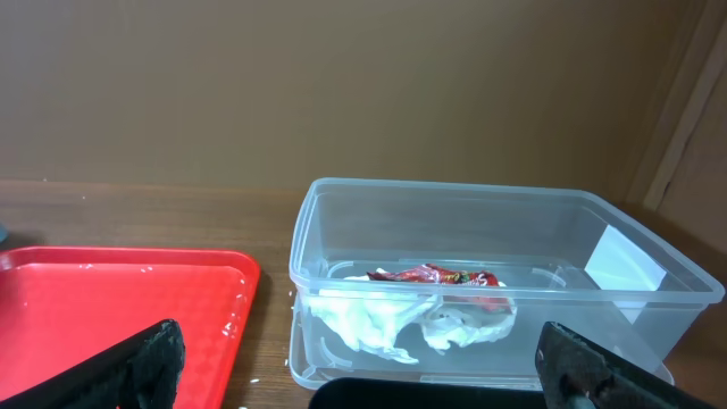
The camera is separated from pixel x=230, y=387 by 28.4 cm.
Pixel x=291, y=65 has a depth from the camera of 54.0 cm.
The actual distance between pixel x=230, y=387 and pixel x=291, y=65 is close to 43.0 cm.
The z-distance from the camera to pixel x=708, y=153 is 51.4 cm.
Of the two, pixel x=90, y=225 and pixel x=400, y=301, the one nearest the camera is pixel x=400, y=301.
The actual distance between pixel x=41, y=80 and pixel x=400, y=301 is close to 62.8 cm.
